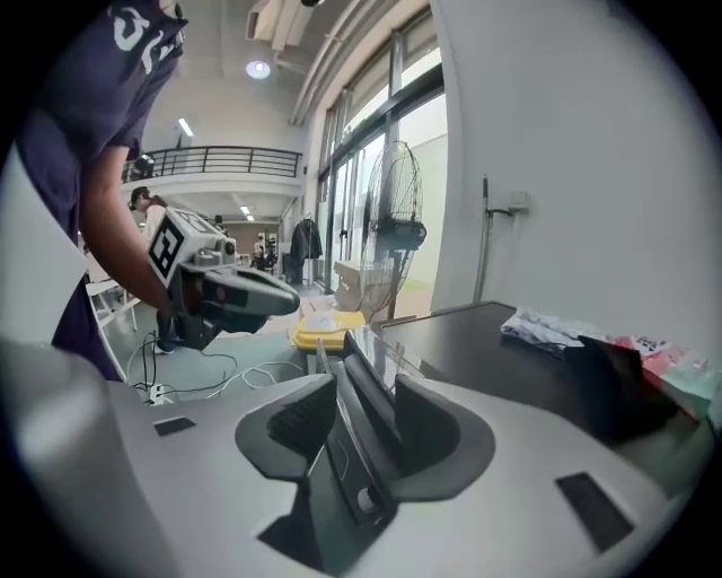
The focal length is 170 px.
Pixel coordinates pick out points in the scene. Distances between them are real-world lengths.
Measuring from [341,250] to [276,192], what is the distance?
10.849ft

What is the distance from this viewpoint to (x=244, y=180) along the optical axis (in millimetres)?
3769

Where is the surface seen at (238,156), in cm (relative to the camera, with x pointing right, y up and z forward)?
(-362.7, 390.1, 354.3)

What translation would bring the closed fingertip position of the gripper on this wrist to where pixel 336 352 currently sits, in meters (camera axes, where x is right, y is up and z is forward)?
(-0.124, -0.259, 0.709)

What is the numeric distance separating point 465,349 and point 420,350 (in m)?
0.065

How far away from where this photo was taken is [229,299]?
0.156 meters

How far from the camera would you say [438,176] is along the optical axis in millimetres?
1217

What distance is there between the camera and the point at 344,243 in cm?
285.2

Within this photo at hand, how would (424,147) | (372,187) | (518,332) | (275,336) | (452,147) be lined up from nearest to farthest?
(518,332)
(452,147)
(424,147)
(275,336)
(372,187)

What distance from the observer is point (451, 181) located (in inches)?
30.71

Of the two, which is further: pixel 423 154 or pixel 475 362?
pixel 423 154

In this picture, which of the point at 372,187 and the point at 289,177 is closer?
the point at 372,187

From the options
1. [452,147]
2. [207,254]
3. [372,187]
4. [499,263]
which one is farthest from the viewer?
[372,187]

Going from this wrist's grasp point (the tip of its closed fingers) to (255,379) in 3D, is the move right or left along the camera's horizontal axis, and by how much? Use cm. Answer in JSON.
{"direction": "left", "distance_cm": 81.7}

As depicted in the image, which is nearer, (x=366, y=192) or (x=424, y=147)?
(x=424, y=147)

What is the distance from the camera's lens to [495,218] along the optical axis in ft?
2.057

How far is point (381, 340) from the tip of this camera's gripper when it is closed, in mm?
125

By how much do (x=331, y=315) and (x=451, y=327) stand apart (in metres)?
0.887

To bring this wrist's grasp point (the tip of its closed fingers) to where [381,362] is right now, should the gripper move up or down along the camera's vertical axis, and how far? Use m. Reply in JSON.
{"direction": "down", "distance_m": 0.027}

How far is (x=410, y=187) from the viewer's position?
4.869ft

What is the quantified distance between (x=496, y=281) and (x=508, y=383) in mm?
706

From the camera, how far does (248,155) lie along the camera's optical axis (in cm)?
367.5

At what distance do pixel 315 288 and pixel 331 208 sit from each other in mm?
1915

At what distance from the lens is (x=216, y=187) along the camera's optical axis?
3.442 metres

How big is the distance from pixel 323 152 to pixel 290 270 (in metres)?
3.201

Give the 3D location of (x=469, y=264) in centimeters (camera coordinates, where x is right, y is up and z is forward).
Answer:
(53.0, 12.6, 76.4)

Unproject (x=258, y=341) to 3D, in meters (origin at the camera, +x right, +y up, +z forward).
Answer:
(-1.109, -0.548, 1.617)
